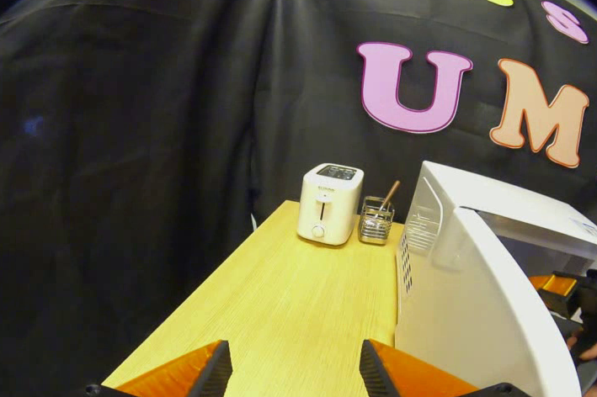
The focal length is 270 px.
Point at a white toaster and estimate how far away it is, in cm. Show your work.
Position in the image: (329, 203)
Edge pixels: (300, 199), (356, 209)
Size in the image = √((356 − 300)² + (209 − 199)²) = 57 px
Real size ≈ 12.3 cm
Distance from the camera = focal length × real size ÷ size in the image = 270 × 12.3 ÷ 57 = 58.3 cm
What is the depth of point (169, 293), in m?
0.60
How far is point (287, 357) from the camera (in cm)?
32.0
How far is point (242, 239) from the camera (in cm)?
89.9
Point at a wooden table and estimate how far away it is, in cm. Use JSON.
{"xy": [283, 324], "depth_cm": 37.5}
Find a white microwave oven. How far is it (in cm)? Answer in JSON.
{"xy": [476, 273], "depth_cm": 18.4}
